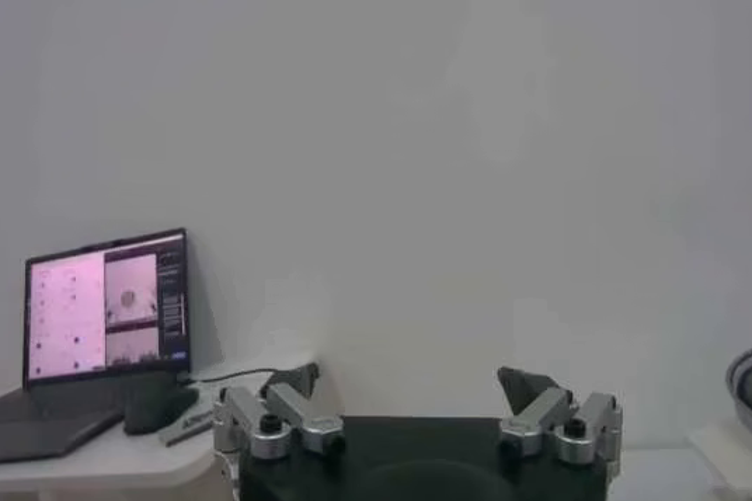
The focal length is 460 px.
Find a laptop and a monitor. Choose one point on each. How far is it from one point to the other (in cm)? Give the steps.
Laptop: at (107, 333), depth ≈ 84.0 cm
Monitor: at (104, 289), depth ≈ 85.8 cm
Gap in the image plane ≈ 8.0 cm
Depth gap = 85.8 − 84.0 = 1.8 cm
Straight-line distance = √(gap in the image plane² + depth gap²) = √(8.0² + 1.8²) = 8.2 cm
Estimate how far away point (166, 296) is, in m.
0.82
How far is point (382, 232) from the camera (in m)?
0.76
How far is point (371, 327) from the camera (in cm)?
77.1
